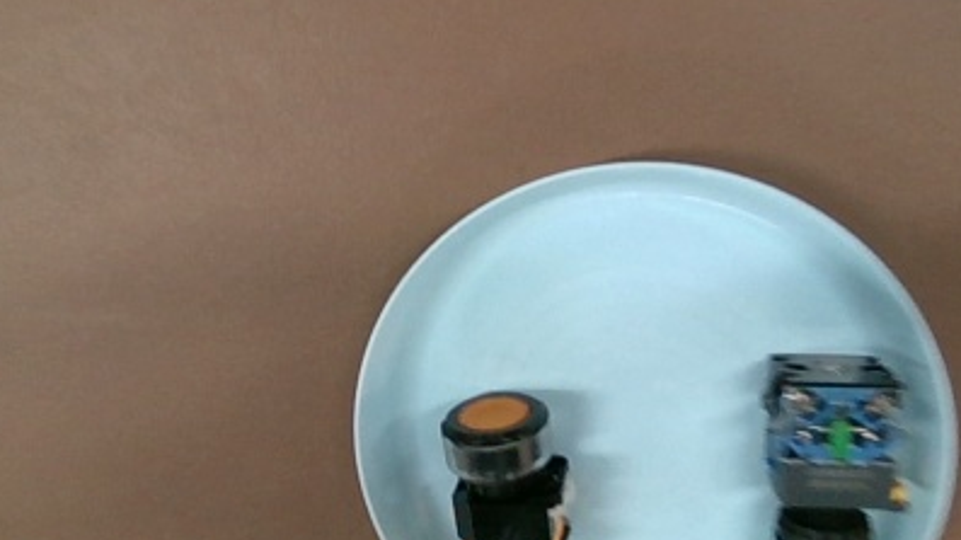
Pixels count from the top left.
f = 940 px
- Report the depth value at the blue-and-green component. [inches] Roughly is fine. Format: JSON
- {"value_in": 11}
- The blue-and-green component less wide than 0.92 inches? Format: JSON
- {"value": false}
